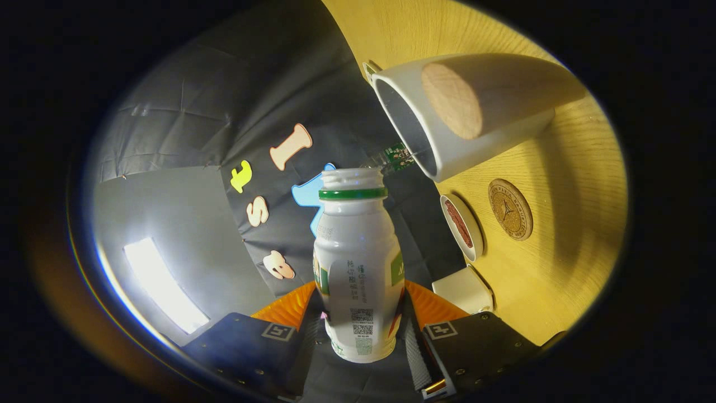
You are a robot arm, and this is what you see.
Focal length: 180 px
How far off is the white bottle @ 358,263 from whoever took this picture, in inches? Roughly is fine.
Estimated at 4 inches.
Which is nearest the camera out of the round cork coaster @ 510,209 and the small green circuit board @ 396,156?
Looks like the round cork coaster.
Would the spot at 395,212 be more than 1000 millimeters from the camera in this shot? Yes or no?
no
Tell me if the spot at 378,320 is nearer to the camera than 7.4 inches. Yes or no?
yes
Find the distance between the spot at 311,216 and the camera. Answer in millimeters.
Maybe 786 millimeters.
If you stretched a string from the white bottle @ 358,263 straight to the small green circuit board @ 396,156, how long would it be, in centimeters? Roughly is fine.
Roughly 39 centimeters.
